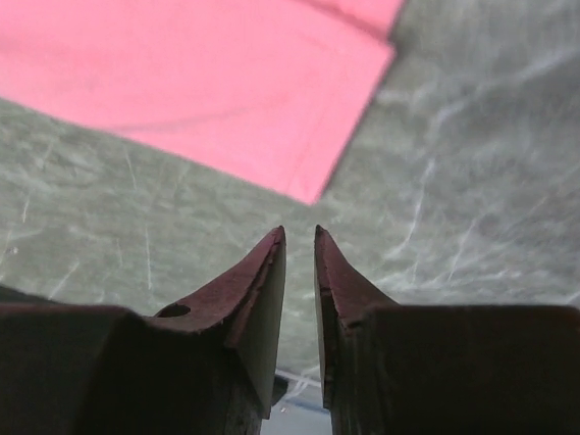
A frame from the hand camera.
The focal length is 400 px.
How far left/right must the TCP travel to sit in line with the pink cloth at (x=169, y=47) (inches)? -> 2.4 inches to the left
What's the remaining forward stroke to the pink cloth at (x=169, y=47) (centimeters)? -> approximately 8.5 centimeters
